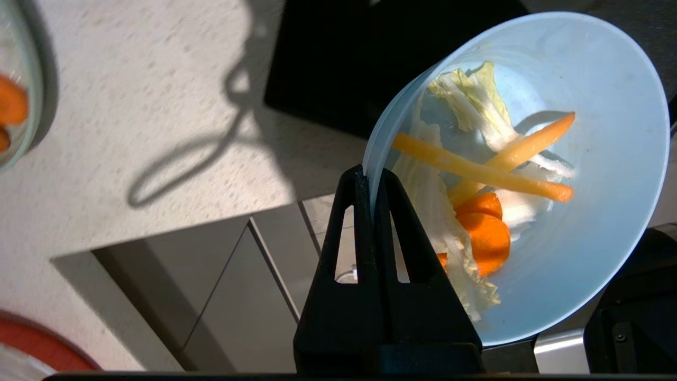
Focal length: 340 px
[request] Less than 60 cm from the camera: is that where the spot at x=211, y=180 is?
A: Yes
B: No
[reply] A
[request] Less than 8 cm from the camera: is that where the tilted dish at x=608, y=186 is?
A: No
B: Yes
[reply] A
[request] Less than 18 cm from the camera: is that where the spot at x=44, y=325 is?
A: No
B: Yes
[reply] A
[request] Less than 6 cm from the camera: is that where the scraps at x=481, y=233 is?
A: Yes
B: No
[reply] B
